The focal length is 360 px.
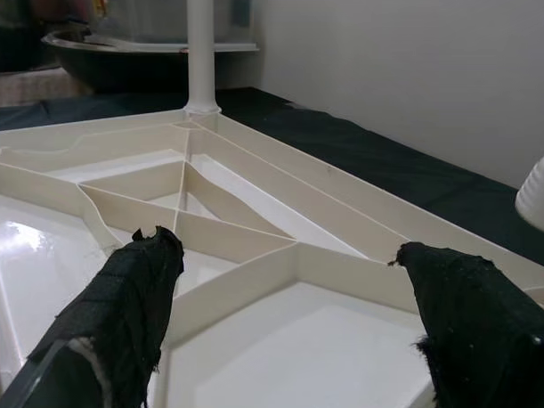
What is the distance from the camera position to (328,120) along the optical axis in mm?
629

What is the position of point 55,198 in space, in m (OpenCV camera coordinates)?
(-0.194, -0.005, 0.322)

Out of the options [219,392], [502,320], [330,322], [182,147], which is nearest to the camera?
[502,320]

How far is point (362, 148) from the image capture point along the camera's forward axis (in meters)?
0.525

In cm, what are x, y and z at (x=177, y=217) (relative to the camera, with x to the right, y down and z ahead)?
(-7.4, 1.1, 28.3)

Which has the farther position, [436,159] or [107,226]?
[436,159]

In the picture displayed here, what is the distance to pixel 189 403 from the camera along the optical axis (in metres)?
0.183

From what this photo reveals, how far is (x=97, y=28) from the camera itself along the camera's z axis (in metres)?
0.711

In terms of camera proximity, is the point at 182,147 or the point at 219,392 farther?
the point at 182,147

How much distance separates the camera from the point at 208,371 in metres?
0.201

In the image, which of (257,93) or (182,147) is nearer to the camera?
(182,147)

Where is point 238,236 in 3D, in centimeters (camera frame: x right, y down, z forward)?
(-2.6, 2.5, 27.6)

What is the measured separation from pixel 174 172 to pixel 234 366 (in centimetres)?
21.6

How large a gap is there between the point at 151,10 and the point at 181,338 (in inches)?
22.56

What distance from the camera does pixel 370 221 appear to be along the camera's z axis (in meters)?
0.303

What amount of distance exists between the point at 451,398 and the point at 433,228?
0.827ft

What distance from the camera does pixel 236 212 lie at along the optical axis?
323 millimetres

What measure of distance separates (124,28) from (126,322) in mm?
682

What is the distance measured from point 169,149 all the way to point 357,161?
24.4 centimetres

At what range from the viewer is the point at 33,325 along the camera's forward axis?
0.692ft

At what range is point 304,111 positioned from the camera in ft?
2.200

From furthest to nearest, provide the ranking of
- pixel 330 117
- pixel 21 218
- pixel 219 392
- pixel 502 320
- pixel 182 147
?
pixel 330 117 → pixel 182 147 → pixel 21 218 → pixel 219 392 → pixel 502 320

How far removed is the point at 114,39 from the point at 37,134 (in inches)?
13.28
